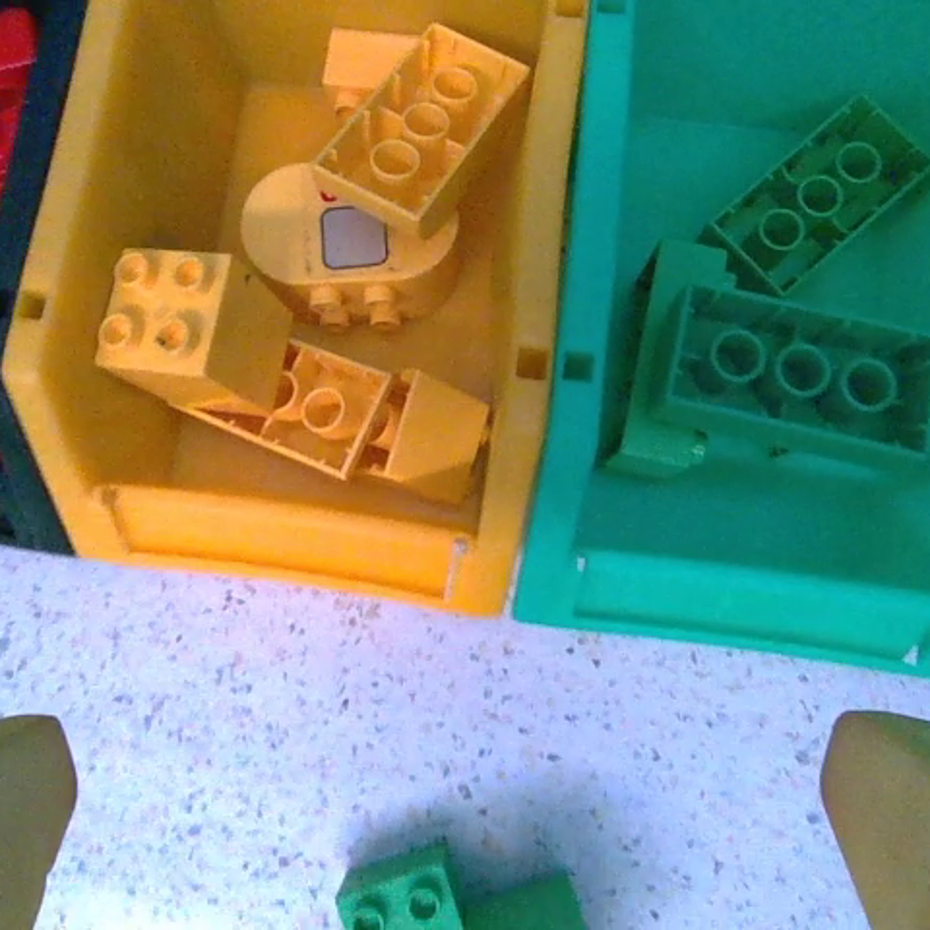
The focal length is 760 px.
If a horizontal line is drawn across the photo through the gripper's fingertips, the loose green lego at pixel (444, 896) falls below it.
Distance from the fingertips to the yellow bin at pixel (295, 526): 11.1 cm.
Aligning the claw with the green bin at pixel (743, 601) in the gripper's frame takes 7.6 cm to the right and 4.1 cm down.
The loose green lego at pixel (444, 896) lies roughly 13.7 cm from the fingertips.
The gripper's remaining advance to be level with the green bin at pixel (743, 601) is 8.9 cm.
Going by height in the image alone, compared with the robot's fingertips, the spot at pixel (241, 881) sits lower.
